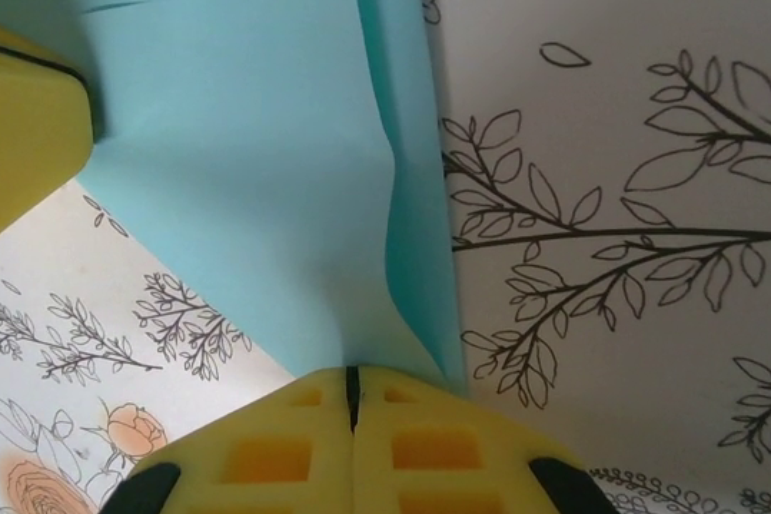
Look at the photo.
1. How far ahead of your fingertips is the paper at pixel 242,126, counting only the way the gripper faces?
0.011m
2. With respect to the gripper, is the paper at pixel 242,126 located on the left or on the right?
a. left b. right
a
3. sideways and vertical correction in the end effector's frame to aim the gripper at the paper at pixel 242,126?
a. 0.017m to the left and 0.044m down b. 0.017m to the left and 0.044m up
b
